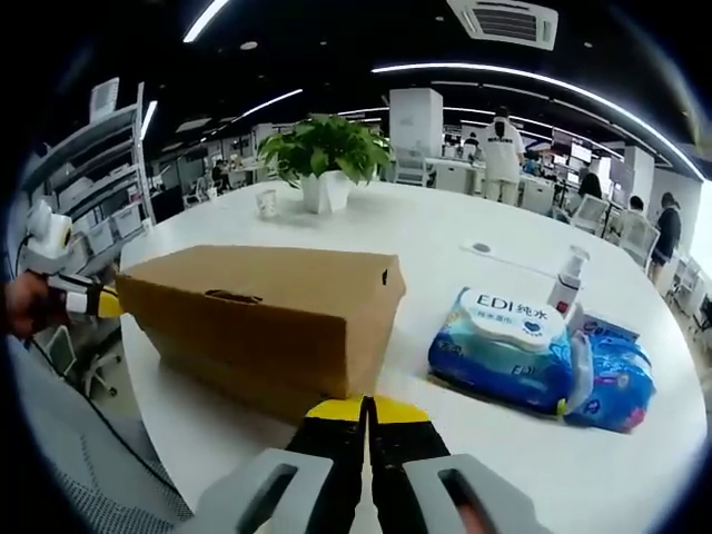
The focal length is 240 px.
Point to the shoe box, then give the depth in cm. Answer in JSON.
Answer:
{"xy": [267, 312], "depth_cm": 10.5}

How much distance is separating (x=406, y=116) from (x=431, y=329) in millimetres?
5615

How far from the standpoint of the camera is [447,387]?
20.1 cm

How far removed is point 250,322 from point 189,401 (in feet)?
0.585

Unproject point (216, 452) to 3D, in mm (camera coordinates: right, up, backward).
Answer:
(-135, -146, -136)

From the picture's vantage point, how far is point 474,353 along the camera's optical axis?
17.9cm

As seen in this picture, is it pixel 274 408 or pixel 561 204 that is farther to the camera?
pixel 561 204

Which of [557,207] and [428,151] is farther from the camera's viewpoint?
[428,151]

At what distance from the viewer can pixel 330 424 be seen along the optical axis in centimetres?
8.2

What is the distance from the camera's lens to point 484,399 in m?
0.184

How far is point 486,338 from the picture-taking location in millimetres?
173

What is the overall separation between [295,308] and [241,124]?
722.9 cm

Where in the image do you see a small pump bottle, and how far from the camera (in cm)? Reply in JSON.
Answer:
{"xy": [567, 278], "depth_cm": 19.4}

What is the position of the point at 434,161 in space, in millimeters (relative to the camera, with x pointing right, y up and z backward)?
(891, 1706, -2777)

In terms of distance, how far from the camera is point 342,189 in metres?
0.661

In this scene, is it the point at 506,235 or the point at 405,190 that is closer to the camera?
the point at 506,235

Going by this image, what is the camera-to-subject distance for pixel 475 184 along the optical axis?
112.50 inches

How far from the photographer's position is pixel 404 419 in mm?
83

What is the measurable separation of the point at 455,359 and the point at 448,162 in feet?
10.475
